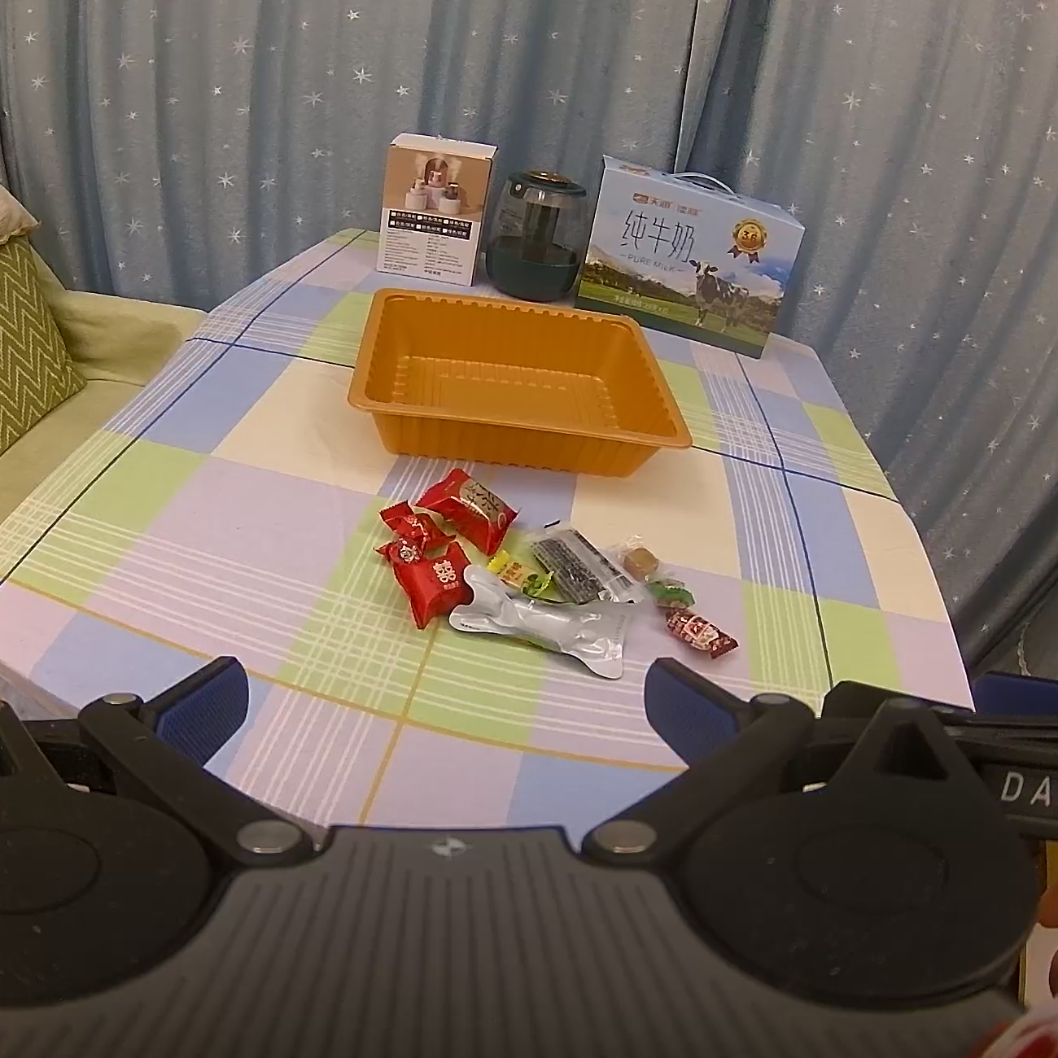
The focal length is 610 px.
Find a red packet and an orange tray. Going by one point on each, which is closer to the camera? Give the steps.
Red packet: at (456, 497), depth ≈ 42.0 cm
Orange tray: at (456, 376), depth ≈ 59.7 cm
Depths: 42.0 < 59.7
Closer to the camera: red packet
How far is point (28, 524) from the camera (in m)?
0.391
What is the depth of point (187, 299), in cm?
117.0
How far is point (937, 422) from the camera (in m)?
0.945
